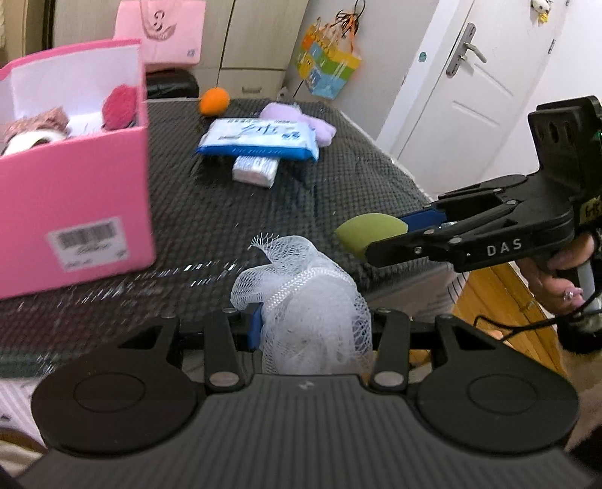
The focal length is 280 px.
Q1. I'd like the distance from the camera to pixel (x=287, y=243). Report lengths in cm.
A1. 17.1 centimeters

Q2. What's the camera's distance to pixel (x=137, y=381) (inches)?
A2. 2.0 inches

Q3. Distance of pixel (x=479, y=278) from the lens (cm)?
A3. 136.5 centimeters

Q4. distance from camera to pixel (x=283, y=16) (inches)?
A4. 37.6 inches

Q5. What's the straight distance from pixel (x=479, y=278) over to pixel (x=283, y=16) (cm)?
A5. 166.6 centimeters

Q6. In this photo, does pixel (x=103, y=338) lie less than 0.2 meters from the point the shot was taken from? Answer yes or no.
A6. Yes

